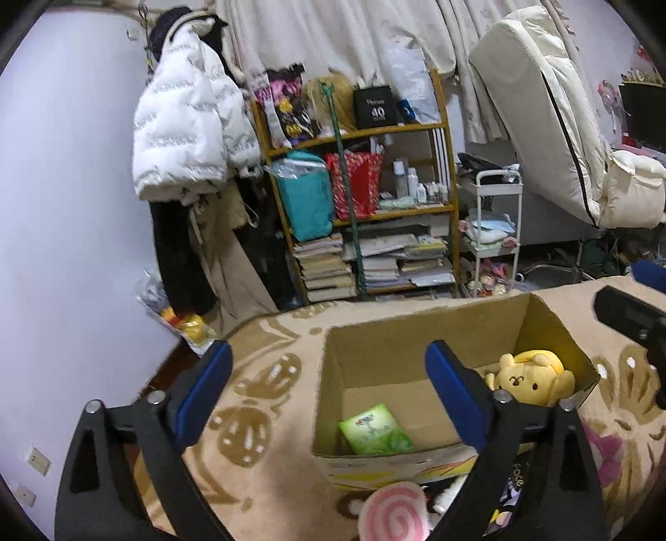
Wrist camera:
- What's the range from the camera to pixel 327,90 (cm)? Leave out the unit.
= 76
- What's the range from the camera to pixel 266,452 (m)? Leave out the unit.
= 0.25
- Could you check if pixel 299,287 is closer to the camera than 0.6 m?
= no
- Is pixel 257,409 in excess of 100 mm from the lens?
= yes
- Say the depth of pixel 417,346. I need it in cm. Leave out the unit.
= 26
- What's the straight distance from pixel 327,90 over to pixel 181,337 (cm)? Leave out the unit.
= 124
